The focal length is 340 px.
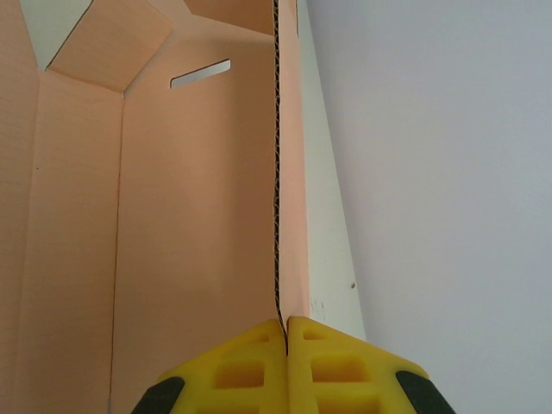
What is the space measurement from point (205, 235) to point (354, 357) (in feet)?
0.350

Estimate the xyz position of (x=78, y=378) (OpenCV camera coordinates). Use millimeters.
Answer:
(-92, 79, 154)

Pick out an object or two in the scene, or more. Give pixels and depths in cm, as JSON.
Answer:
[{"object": "paper box", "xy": [173, 215], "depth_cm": 16.9}]

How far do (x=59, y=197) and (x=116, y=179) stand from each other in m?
0.030

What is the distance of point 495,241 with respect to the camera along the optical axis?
387 millimetres

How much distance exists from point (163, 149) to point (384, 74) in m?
0.327

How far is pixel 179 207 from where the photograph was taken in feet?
0.555

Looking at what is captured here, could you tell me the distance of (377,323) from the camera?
48.0 cm

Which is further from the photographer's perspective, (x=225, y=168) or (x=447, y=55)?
(x=447, y=55)

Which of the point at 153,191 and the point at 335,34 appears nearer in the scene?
the point at 153,191

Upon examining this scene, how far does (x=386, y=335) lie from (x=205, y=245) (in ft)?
1.318

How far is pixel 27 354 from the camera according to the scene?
13.9 cm

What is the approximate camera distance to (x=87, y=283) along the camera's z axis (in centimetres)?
16.3

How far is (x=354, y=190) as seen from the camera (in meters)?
0.457

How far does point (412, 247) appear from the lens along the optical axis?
0.434 meters

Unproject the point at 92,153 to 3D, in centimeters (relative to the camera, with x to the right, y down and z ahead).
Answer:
(-9.7, -2.7, 17.5)

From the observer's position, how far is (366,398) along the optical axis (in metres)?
0.058
